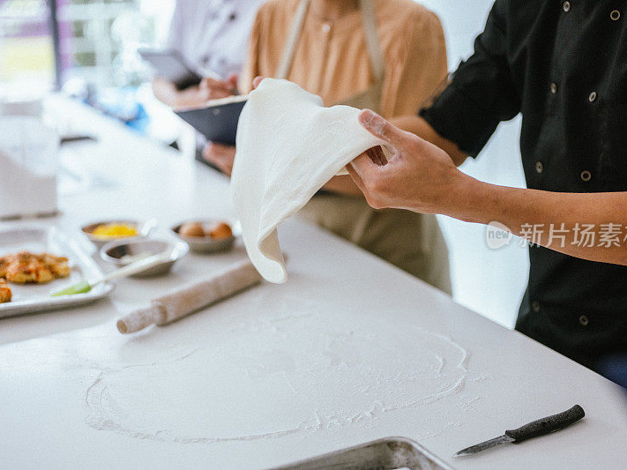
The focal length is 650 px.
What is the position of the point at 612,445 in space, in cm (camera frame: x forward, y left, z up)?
(86, -40, -28)

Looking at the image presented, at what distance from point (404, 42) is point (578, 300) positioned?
0.98 meters

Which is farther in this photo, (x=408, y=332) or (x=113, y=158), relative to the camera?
(x=113, y=158)

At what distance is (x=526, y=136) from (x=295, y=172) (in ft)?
2.03

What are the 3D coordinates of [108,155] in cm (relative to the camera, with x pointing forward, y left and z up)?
(248, 78, 30)

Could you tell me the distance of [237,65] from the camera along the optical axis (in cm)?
268

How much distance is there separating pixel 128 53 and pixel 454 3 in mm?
4827

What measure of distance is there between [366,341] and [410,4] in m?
1.20

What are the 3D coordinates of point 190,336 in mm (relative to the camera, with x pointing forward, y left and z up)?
(1170, 222, -183)

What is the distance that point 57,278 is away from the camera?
1.36 m

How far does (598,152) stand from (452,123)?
37 centimetres

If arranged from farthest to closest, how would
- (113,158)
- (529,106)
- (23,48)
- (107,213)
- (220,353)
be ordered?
(23,48)
(113,158)
(107,213)
(529,106)
(220,353)

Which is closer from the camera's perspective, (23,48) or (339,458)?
(339,458)

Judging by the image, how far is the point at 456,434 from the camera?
2.90ft

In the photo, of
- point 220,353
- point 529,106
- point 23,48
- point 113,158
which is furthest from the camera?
point 23,48

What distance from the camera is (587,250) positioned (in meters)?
0.97

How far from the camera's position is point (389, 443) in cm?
86

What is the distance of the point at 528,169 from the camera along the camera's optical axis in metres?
1.39

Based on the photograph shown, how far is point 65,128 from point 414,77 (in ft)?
5.20

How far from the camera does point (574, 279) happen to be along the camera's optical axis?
50.7 inches

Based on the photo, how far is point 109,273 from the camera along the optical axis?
4.49ft

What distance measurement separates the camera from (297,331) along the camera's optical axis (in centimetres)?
119
